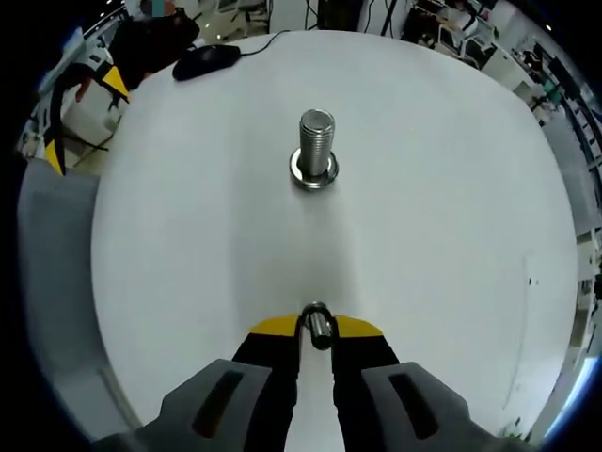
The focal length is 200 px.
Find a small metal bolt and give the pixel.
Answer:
(319,324)

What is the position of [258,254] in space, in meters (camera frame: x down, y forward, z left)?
(0.018, 0.144, 0.037)

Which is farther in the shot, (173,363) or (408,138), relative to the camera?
(408,138)

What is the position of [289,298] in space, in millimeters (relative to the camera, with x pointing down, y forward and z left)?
(50, 138, 14)

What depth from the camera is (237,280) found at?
0.140 m

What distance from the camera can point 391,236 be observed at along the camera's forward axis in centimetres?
14.9

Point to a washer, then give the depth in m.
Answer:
(313, 176), 0.139 m

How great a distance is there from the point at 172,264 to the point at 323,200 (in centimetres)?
13.8

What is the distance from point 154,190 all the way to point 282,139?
137 mm

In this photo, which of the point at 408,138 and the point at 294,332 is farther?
the point at 408,138

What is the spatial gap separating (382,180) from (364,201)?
0.027 m

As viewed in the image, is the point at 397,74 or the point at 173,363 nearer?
the point at 173,363

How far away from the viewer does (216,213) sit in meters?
0.150

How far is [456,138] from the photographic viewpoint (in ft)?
0.575

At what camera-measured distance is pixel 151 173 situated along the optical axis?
0.157 metres

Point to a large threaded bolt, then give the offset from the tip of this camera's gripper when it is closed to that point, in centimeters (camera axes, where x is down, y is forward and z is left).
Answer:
[315,139], offset (-10.9, -2.8, 0.0)

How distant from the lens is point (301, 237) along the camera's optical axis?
0.483ft

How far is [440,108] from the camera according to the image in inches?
7.29

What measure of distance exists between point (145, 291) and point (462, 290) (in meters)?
0.297

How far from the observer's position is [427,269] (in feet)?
0.472
